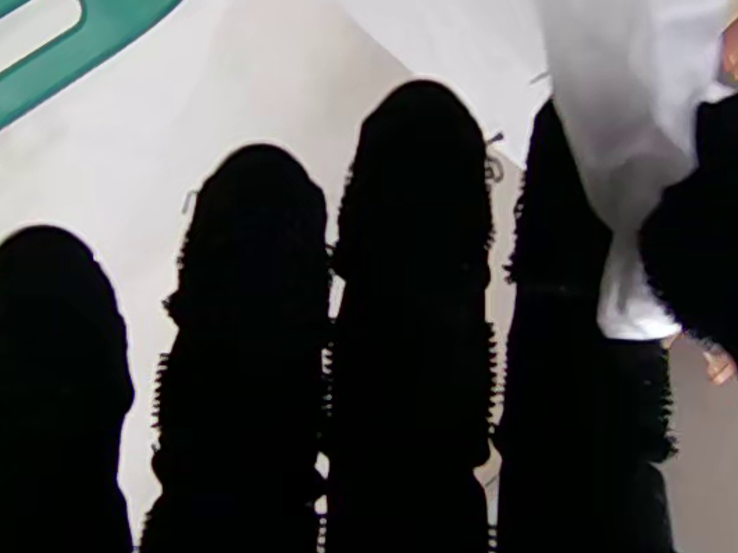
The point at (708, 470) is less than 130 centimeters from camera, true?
Yep.
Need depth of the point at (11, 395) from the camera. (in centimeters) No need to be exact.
Looks like 10 centimeters.
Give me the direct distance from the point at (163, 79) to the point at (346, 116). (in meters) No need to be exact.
Just about 0.15 meters.
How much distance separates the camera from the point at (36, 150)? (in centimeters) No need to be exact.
About 58 centimeters.
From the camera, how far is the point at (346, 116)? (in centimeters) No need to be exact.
It's about 66 centimeters away.
